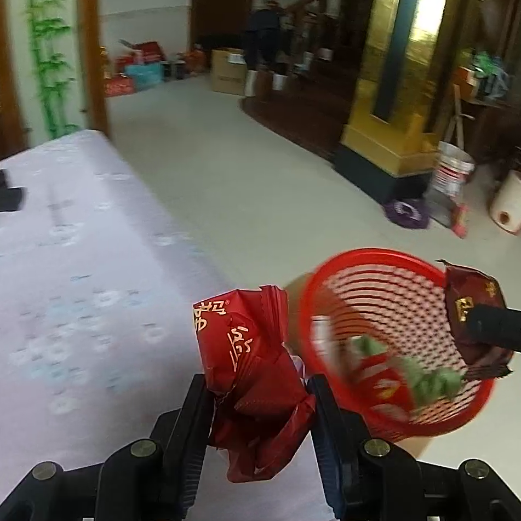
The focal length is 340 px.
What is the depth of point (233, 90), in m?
2.998
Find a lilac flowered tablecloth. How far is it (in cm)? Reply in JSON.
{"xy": [43, 288], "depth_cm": 31.8}
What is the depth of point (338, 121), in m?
2.231
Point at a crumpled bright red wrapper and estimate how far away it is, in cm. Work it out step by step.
Location: (249, 364)
Endpoints: (208, 390), (302, 378)
Apparent span = √((302 - 208)² + (390 - 378)²) = 95 px
Actual span ≈ 3.3 cm
Distance from the camera = focal length · actual span / apparent span = 340 · 3.3 / 95 = 11.8 cm
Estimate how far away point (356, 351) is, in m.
0.394
